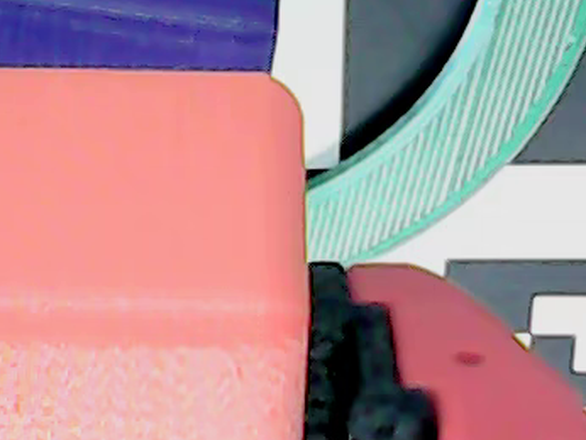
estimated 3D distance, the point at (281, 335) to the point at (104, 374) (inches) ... 0.7
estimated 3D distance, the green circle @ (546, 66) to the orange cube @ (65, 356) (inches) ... 5.5
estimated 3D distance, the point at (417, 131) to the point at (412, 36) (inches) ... 0.7
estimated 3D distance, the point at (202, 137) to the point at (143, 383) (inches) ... 1.1
